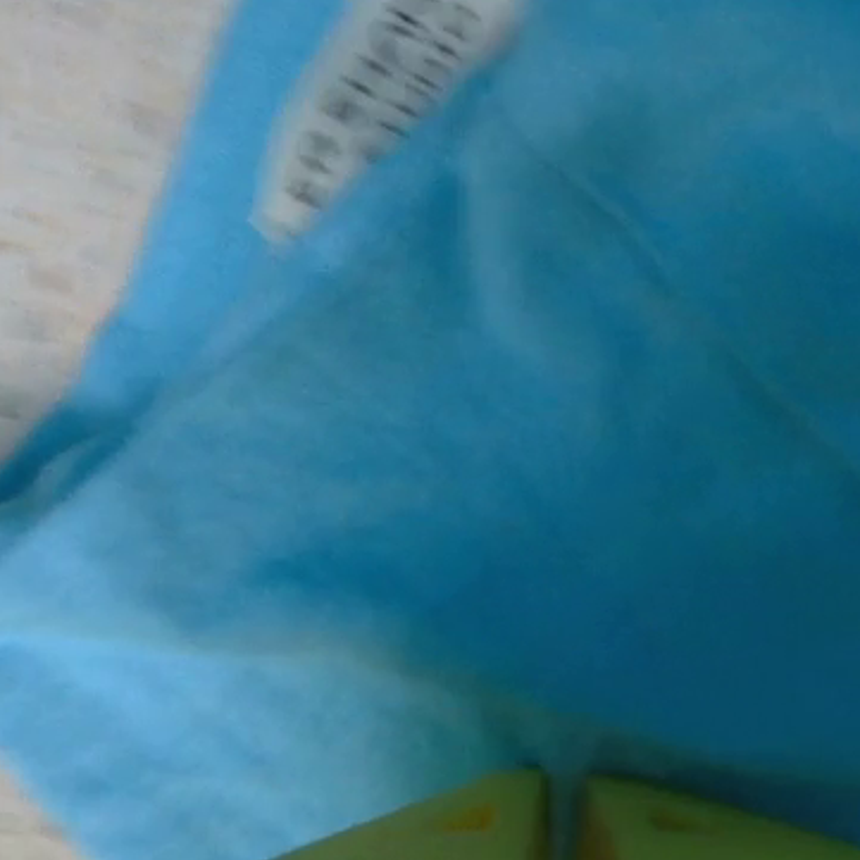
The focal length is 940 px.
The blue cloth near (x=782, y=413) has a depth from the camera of 7.5 centimetres.
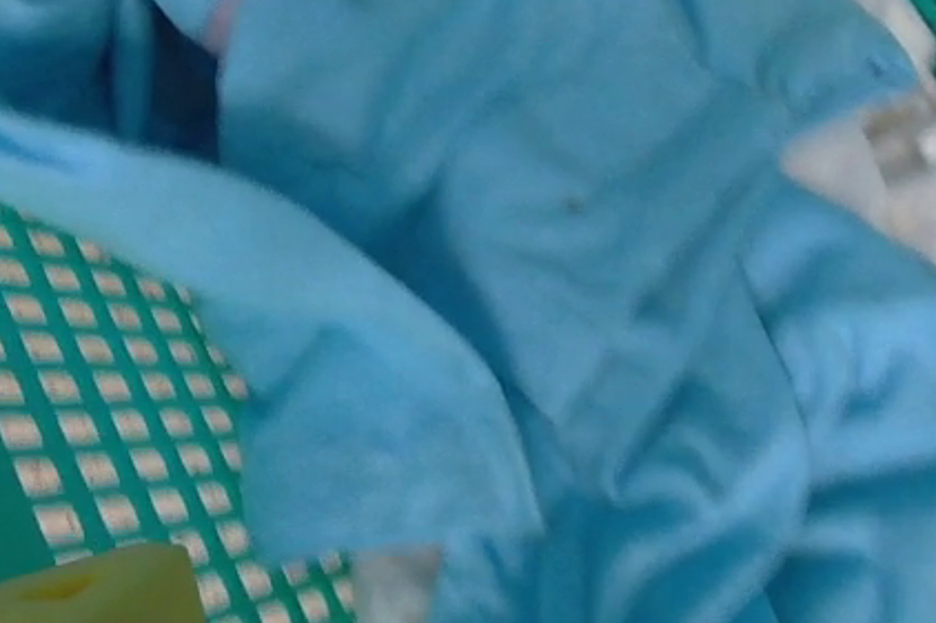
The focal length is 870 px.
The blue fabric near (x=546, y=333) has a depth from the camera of 18.6 centimetres.
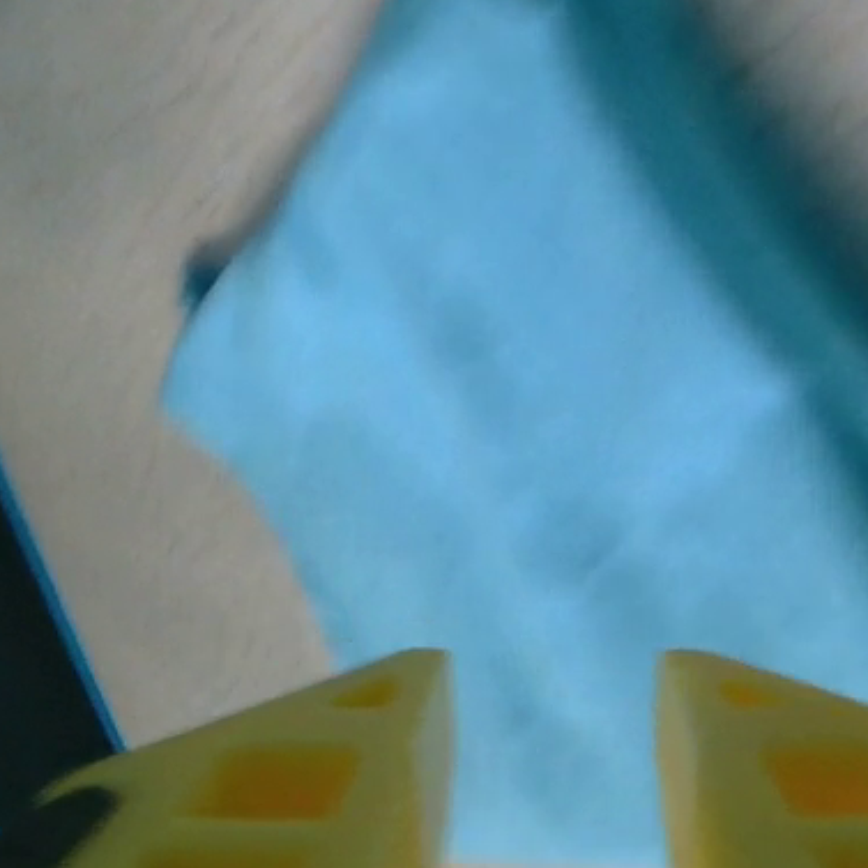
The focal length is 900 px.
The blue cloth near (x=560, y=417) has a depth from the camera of 18.0 centimetres.
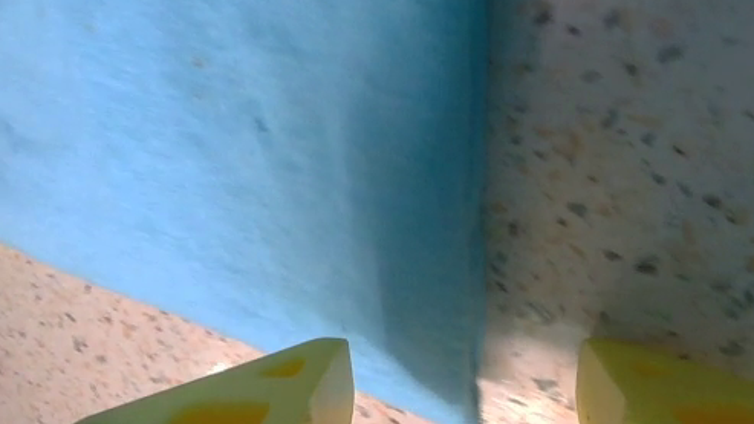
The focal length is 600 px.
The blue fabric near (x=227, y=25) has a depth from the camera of 9.7 centimetres.
